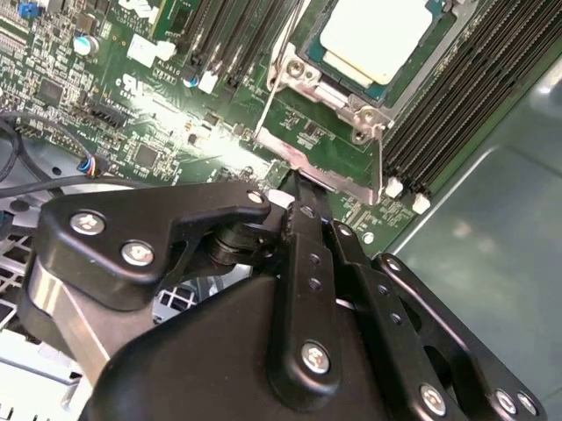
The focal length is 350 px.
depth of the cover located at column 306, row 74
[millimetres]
178
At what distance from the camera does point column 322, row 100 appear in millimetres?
183
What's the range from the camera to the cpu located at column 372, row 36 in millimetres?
166
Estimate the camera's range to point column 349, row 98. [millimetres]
184
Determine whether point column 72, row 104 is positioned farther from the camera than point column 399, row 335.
yes
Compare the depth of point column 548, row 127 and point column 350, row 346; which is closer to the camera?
point column 350, row 346
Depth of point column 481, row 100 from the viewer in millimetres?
185
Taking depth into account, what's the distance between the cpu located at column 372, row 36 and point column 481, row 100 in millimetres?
71
